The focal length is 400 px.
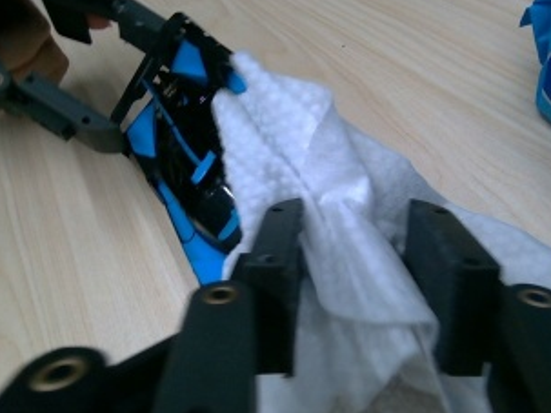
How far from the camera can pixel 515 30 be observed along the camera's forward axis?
0.185m

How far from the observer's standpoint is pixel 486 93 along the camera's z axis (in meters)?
0.168

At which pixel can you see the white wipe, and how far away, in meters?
(331,191), 0.104 meters

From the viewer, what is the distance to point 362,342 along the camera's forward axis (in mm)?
84

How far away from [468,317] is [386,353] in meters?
0.020

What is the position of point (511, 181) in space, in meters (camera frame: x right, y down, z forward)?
(0.089, -0.010, 0.140)

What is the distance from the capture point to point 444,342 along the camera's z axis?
0.072 m

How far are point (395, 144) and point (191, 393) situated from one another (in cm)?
14.4

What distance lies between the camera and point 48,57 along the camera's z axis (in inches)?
8.81

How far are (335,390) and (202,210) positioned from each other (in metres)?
0.086

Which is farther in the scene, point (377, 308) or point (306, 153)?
point (306, 153)

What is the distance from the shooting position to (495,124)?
0.157 m

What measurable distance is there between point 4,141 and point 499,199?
295mm

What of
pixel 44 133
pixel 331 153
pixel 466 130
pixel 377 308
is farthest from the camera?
pixel 44 133

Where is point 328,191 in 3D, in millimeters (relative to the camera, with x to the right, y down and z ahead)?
(14, -4, 104)

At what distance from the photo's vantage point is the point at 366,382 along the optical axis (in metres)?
0.083

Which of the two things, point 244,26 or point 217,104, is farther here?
point 244,26

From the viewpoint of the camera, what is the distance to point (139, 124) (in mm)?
183
